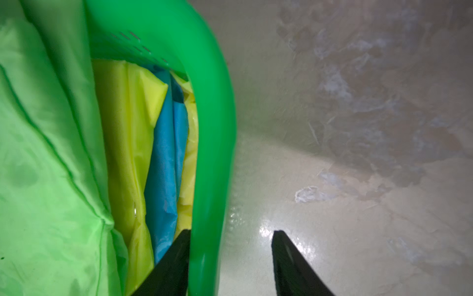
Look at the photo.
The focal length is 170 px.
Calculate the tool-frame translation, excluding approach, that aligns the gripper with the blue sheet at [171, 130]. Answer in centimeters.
The gripper should go 5.3 cm to the left and 3.8 cm up.
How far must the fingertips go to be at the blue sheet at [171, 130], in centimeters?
Around 9.2 cm, I'd say.
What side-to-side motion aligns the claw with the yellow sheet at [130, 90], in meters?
0.071 m to the left, more or less.
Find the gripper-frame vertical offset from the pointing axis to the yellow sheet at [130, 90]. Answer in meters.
It's 0.069 m up in the gripper's frame.
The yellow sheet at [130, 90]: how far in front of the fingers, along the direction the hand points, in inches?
Something like 2.1 in.
